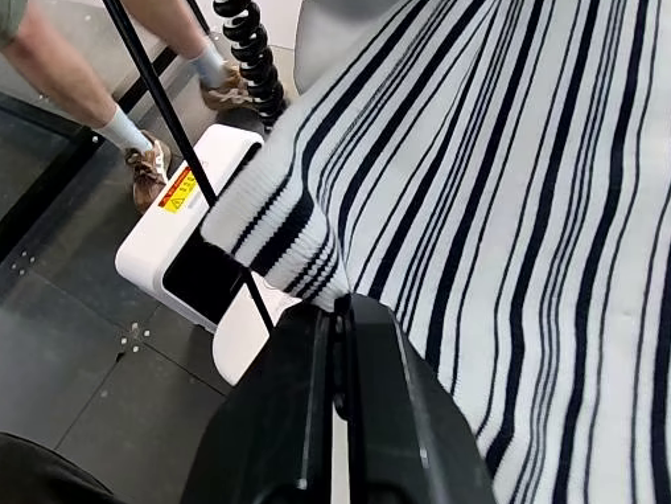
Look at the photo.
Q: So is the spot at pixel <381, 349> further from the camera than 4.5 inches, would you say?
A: No.
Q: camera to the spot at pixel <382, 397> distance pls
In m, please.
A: 0.061 meters.
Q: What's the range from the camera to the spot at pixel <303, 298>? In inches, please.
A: 3.2 inches.
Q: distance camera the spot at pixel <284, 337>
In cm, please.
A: 7.5 centimeters.
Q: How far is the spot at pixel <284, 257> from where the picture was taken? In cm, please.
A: 8.0 centimeters.
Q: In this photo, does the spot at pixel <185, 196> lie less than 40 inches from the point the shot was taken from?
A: Yes.
